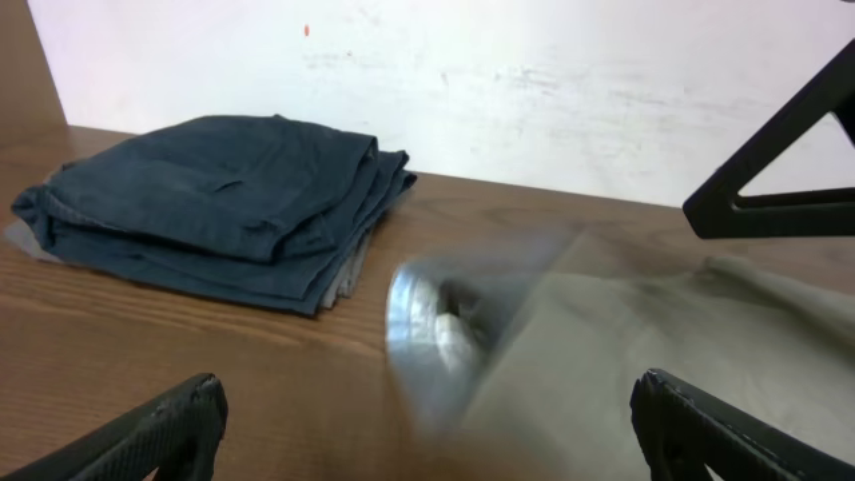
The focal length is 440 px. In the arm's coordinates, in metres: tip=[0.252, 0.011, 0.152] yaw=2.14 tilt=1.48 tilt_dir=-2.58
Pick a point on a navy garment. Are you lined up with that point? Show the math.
Navy garment: at (155, 214)
Going straight down, the gripper lands: below the picture
Offset right in the picture ≈ -0.209 m
Offset up in the picture ≈ 0.242 m
Picture right, in the arm's axes = (cos(yaw), sin(yaw)) = (cos(2.14), sin(2.14)) = (-0.539, 0.842)
Picture up, in the arm's axes = (-sin(yaw), cos(yaw)) = (-0.842, -0.539)
Move = offset right * picture right + offset up * picture up = -0.209 * (-0.539, 0.842) + 0.242 * (-0.842, -0.539) = (-0.091, -0.306) m
Goal = tip + move = (0.252, 0.011) + (-0.091, -0.306) = (0.161, -0.295) m
Length of the move = sqrt((-0.091)^2 + (-0.306)^2) = 0.319 m
Lined up (within 0.02 m)? 0.319 >= 0.02, so no
